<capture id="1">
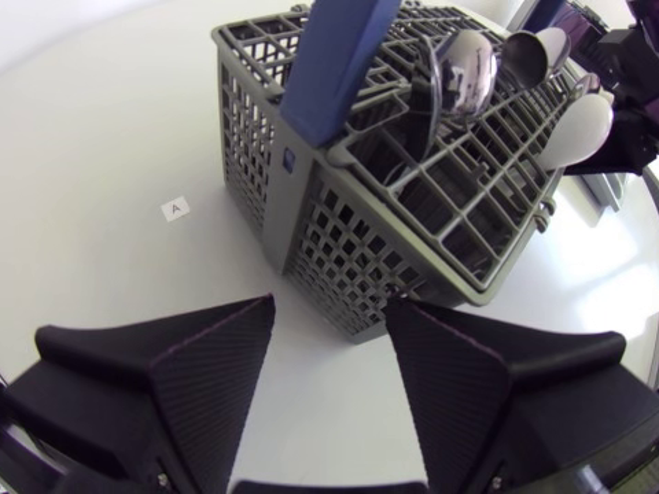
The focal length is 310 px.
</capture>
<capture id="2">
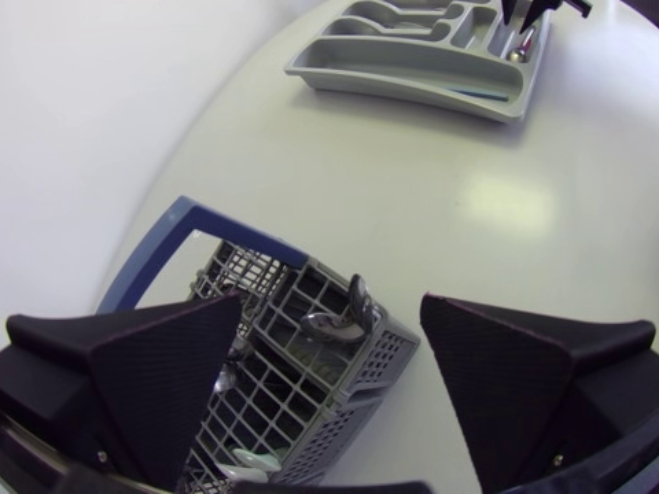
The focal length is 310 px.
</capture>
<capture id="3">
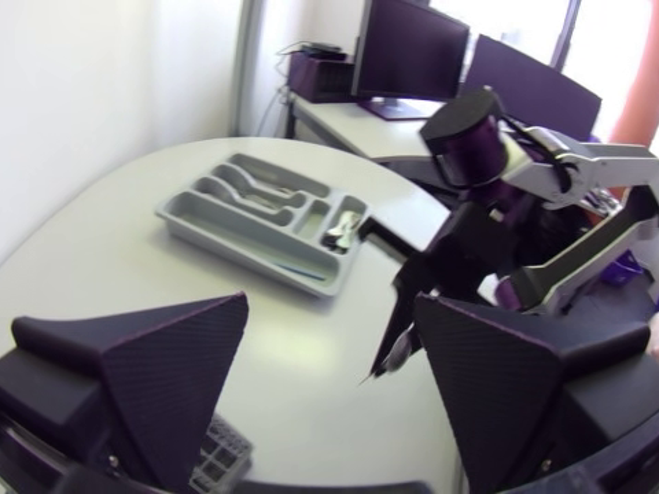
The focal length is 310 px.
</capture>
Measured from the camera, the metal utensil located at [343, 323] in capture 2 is 6 inches away.
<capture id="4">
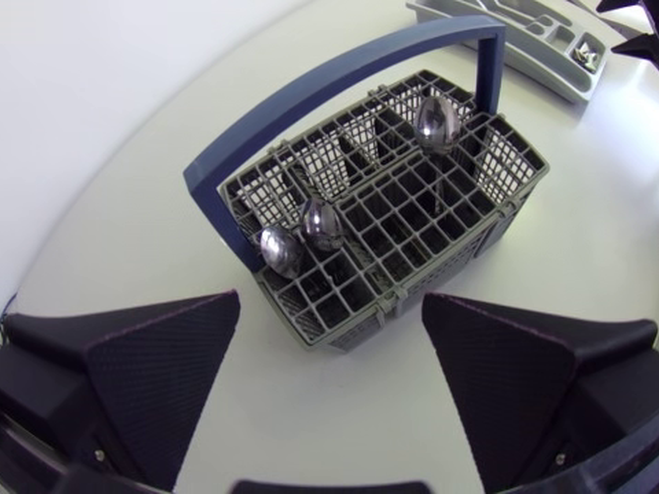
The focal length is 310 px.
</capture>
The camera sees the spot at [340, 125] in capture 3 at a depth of 43 inches.
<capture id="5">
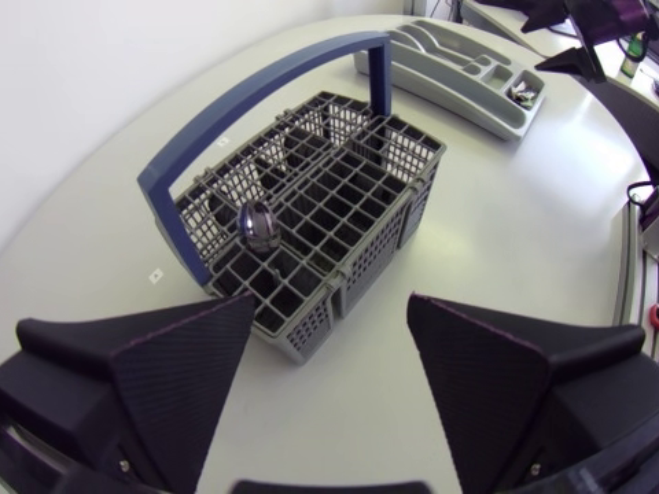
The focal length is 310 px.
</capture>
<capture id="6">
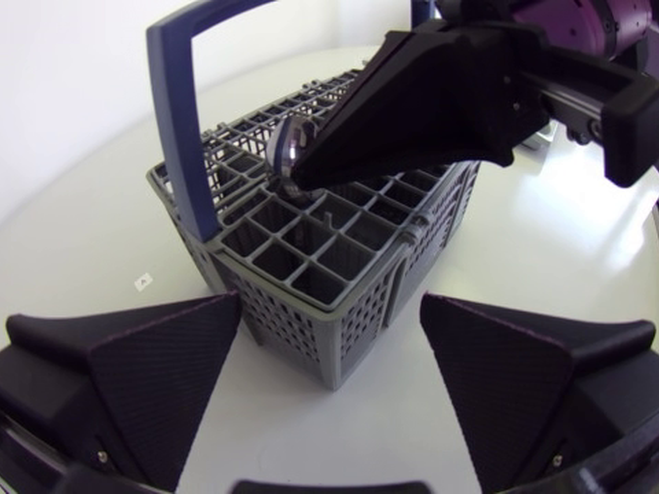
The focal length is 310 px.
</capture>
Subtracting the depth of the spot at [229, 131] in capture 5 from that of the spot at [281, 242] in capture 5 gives -10 inches.
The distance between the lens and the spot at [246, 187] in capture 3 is 26 inches.
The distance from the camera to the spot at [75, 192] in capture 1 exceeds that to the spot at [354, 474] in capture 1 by 1 inch.
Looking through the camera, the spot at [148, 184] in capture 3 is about 25 inches away.
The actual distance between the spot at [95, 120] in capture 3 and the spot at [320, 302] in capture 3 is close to 27 inches.
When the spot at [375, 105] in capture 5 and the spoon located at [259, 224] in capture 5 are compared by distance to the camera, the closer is the spoon located at [259, 224] in capture 5.
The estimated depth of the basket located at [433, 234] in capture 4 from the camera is 7 inches.
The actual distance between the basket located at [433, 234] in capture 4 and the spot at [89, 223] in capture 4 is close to 22 inches.
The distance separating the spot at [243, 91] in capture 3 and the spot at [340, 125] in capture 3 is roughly 16 inches.
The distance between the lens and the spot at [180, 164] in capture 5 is 5 inches.
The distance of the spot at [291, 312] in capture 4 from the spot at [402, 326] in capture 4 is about 5 inches.
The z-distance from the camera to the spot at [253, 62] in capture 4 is 20 inches.
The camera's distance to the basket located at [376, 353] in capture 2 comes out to 7 inches.
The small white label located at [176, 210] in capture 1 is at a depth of 8 inches.
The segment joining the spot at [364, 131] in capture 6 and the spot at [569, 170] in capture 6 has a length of 17 inches.
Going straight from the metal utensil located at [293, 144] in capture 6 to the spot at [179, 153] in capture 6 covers 2 inches.
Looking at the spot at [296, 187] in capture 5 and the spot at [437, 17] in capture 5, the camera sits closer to the spot at [296, 187] in capture 5.
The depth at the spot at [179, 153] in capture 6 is 4 inches.
